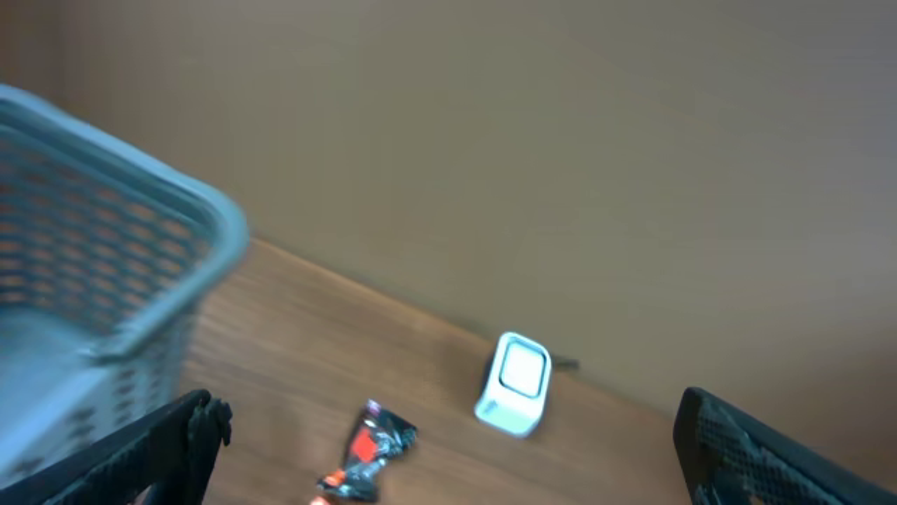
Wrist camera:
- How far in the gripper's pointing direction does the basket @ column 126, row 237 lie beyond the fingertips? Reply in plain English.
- Looking down the gripper's axis, the fingertips are behind the basket @ column 126, row 237 by 31.5 cm.
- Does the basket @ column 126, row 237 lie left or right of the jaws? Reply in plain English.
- For alignment with the basket @ column 126, row 237, the direction of travel is left.
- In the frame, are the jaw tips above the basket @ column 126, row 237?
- No.
